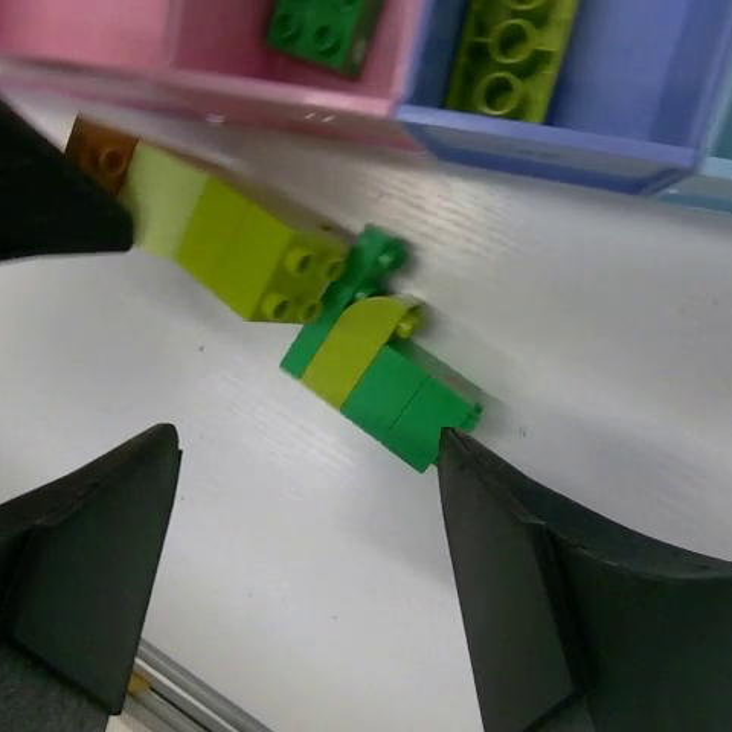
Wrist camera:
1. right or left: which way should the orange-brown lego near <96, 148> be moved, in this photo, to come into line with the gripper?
right
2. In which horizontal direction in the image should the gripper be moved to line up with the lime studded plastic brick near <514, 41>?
right
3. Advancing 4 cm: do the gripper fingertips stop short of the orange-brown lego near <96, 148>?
Yes
